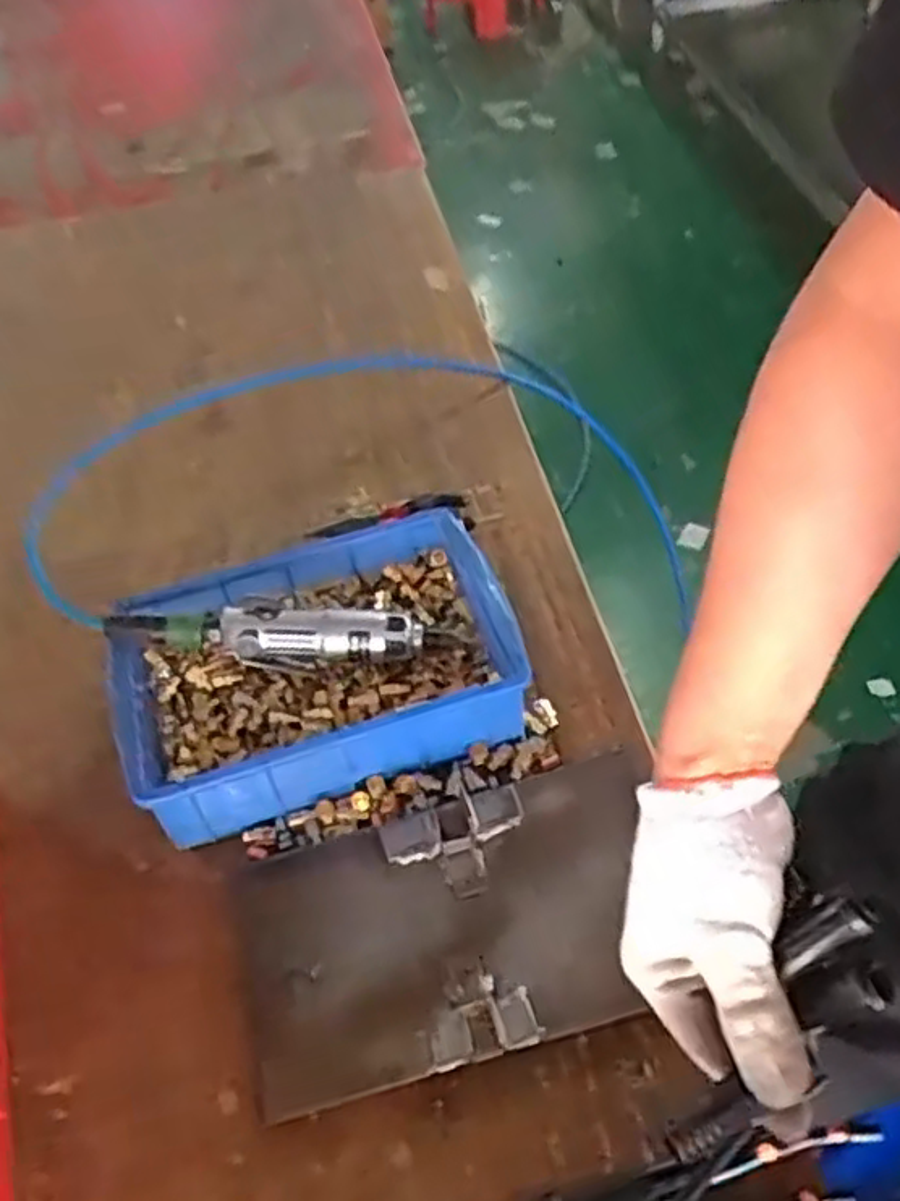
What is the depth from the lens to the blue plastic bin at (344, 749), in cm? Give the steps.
Edges: (114, 739), (514, 611)
Physical span across the line of sight ≈ 32.8 cm
Span in pixels = √((514 − 114)² + (739 − 611)²) = 420 px
Focal length ≈ 960 px
Distance from the camera = focal length × physical span ÷ span in pixels = 960 × 32.8 ÷ 420 = 75.0 cm
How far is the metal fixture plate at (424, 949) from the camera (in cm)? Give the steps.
Edges: (247, 984), (628, 870)
Physical span across the line of sight ≈ 26.6 cm
Span in pixels = √((628 − 247)² + (984 − 870)²) = 398 px
Distance from the camera = focal length × physical span ÷ span in pixels = 960 × 26.6 ÷ 398 = 64.2 cm
